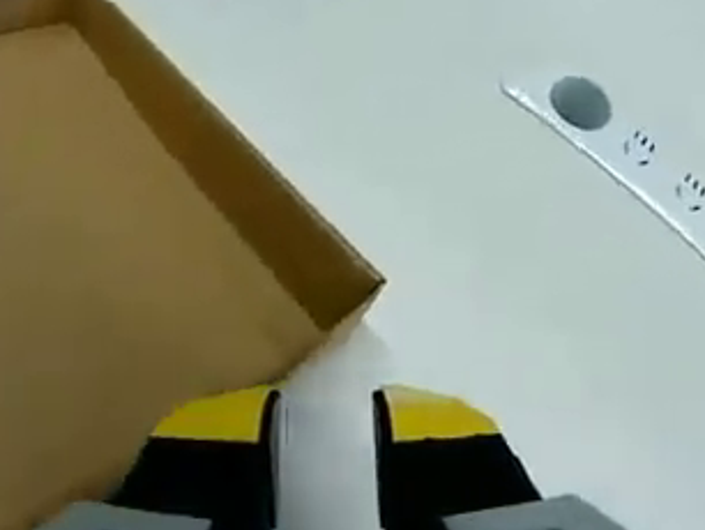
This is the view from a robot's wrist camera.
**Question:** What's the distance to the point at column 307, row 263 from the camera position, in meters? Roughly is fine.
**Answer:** 0.20 meters

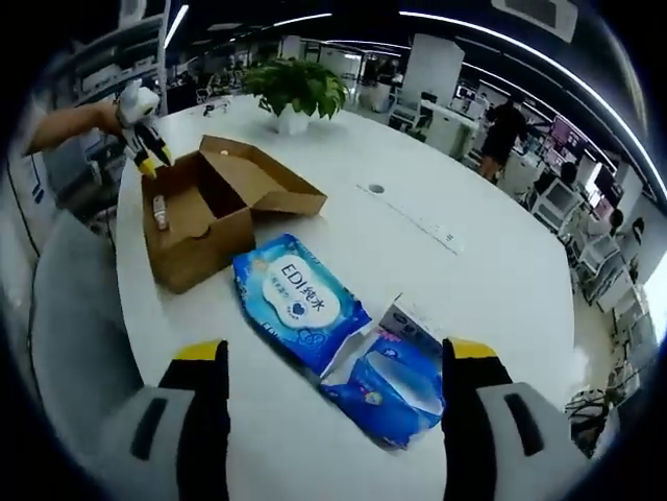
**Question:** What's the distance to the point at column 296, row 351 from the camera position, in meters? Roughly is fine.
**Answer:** 0.22 meters

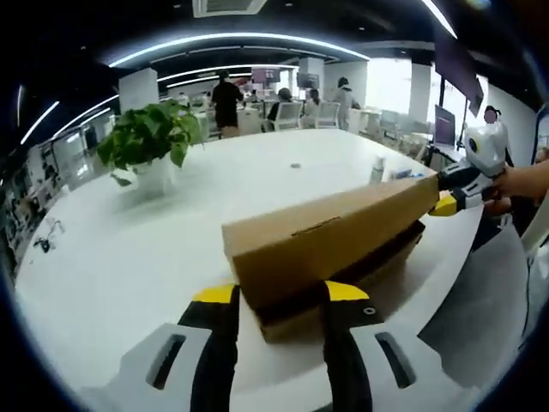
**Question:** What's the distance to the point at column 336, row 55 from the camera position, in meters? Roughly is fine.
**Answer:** 4.27 meters

